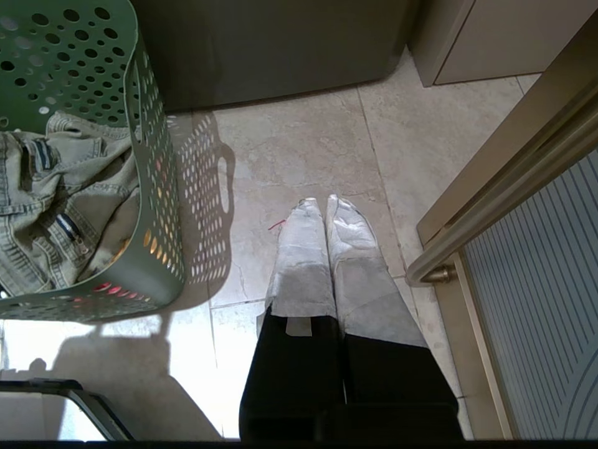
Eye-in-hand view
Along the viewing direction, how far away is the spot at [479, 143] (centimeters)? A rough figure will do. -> 77 cm
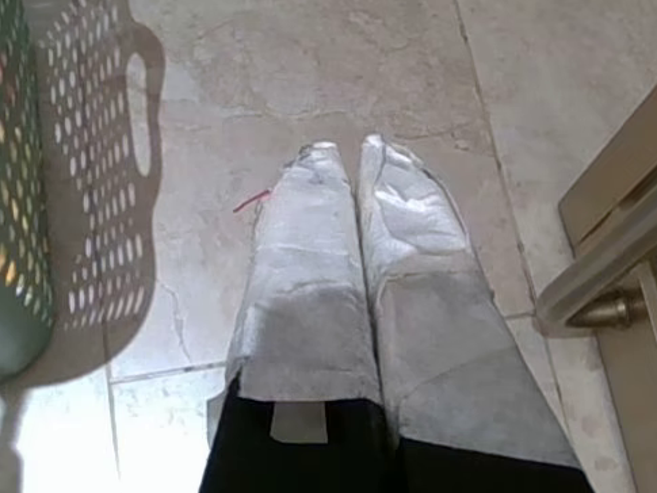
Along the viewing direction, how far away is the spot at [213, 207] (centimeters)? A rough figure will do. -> 69 cm
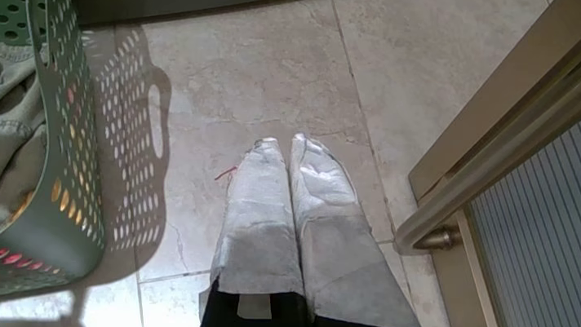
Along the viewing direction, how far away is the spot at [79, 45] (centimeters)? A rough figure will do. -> 59 cm
